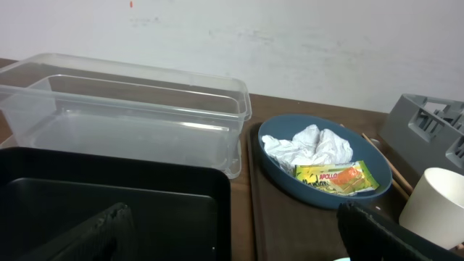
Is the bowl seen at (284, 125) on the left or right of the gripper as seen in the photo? right
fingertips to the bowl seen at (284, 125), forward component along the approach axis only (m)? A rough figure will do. 0.33m
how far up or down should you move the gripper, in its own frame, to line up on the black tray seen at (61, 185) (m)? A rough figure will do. down by 0.11m
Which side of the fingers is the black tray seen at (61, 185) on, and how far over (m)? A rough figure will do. left by 0.21m
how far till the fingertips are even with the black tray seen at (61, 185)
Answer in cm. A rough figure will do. 15cm
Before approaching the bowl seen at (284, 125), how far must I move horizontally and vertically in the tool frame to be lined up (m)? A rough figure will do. right by 0.09m, then down by 0.11m
